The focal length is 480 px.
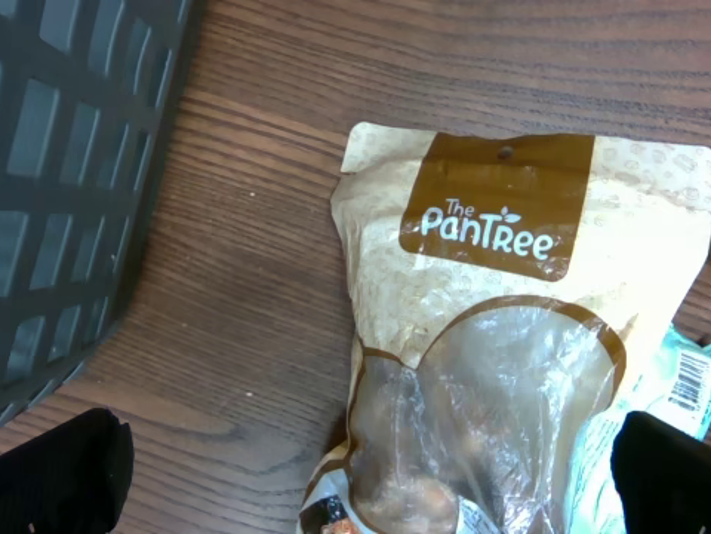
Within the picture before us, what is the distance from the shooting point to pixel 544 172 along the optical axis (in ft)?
0.641

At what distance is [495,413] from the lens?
0.186 metres

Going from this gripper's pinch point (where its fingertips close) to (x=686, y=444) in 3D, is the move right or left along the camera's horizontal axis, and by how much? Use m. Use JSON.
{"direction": "right", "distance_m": 0.054}

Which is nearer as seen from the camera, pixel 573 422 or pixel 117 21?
pixel 117 21

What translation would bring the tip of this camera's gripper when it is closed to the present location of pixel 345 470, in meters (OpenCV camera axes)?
(-0.004, 0.063, 0.132)

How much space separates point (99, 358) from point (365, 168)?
6.95 inches

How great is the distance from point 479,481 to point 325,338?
0.335ft

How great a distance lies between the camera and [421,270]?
206 mm

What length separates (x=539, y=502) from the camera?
180mm

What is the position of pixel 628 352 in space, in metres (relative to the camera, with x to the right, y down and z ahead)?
(0.104, 0.032, 0.181)

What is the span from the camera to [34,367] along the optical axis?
0.167 m

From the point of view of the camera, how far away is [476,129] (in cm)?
23.9

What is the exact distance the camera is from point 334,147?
245 mm

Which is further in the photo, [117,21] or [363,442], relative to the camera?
[363,442]

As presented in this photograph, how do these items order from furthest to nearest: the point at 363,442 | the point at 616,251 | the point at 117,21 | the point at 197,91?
the point at 197,91 > the point at 363,442 > the point at 616,251 > the point at 117,21

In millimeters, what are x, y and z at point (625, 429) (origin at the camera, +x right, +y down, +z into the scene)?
(51, 31, 91)

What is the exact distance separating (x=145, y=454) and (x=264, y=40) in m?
0.230

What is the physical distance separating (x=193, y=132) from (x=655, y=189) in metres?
0.214

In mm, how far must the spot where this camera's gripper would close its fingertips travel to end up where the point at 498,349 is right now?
111

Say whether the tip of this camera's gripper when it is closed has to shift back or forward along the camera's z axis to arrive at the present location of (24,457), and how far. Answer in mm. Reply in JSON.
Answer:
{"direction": "back", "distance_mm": 25}

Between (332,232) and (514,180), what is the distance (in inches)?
3.68

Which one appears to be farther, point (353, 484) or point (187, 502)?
point (187, 502)

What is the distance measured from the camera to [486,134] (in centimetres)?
23.9

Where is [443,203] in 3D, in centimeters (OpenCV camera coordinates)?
(3.8, -2.7, 20.6)

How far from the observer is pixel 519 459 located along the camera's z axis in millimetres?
182

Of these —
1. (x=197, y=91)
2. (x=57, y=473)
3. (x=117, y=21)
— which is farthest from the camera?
(x=197, y=91)

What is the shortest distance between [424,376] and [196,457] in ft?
0.477
